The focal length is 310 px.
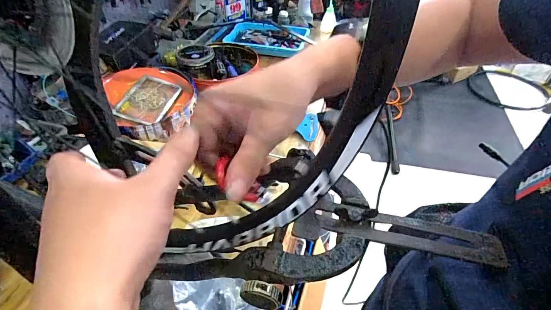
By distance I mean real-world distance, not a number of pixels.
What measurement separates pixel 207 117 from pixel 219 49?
3.287ft

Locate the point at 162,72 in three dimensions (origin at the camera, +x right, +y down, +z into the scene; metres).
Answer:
(-0.352, -0.256, 0.959)

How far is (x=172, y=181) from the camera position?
185 millimetres

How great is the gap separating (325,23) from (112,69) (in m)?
0.95

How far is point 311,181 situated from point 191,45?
40.19 inches

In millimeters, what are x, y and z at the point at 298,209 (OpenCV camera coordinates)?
(17, 40, 228)

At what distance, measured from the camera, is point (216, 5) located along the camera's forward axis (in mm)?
1411

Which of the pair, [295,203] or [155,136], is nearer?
[295,203]

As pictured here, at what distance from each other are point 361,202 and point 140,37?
1.08 metres

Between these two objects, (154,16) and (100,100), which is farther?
(154,16)

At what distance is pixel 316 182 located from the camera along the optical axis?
20.6cm

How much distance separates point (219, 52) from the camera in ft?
3.77

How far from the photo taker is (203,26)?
133.5 centimetres

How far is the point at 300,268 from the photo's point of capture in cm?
21.9

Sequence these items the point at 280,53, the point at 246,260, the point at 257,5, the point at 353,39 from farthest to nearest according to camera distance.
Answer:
the point at 257,5 > the point at 280,53 > the point at 353,39 > the point at 246,260

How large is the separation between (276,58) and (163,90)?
1.646ft

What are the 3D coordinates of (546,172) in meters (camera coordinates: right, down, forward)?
(0.182, 0.012, 0.207)

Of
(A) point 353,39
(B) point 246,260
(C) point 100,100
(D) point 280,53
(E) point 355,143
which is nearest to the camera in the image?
(E) point 355,143

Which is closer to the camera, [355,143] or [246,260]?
[355,143]

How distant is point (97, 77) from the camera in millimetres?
338

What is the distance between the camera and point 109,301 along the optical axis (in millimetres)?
125

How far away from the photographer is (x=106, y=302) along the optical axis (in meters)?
0.12

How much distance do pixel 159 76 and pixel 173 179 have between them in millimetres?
847
